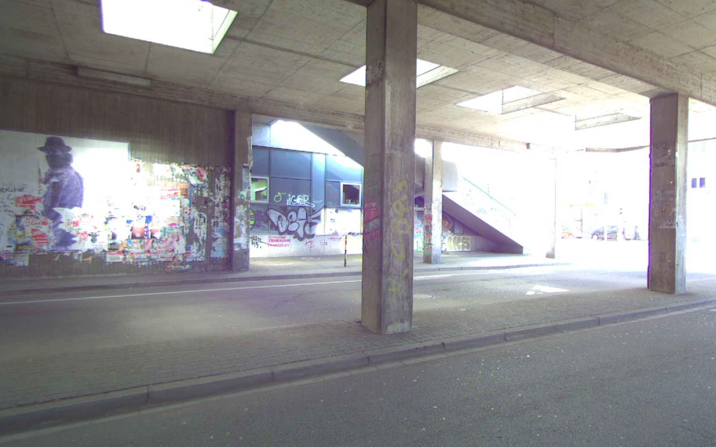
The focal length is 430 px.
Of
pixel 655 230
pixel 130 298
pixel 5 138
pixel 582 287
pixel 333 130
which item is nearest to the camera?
pixel 130 298

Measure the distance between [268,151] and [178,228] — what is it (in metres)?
5.59

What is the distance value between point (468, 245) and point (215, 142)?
13726 millimetres

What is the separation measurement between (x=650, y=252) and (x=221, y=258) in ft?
35.4

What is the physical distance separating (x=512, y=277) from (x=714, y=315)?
5.00 m

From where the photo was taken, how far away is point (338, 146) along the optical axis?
53.2 ft

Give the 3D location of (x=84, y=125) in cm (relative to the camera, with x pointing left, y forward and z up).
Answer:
(669, 1094, 232)

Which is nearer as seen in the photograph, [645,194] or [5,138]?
[645,194]

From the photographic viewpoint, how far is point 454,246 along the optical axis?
21.1m

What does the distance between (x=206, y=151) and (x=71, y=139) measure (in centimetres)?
307

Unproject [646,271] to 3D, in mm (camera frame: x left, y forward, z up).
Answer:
(-6236, 8946, -990)

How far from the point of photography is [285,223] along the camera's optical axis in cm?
1702

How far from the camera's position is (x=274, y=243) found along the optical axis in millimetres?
16787

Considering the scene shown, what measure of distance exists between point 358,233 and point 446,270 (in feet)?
27.3

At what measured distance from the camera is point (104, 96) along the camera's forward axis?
11141mm

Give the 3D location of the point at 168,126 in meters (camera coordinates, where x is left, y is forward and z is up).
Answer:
(5.07, 11.80, 2.51)

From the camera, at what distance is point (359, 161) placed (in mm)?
5509

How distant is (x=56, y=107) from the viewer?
10.6 meters

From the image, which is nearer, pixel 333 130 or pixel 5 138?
pixel 5 138

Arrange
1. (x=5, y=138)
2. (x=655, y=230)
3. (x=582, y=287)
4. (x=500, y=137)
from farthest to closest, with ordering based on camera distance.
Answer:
(x=500, y=137) → (x=5, y=138) → (x=582, y=287) → (x=655, y=230)

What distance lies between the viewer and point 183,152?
12010 millimetres

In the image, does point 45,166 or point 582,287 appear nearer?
point 582,287

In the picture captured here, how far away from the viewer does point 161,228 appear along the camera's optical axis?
38.6 feet
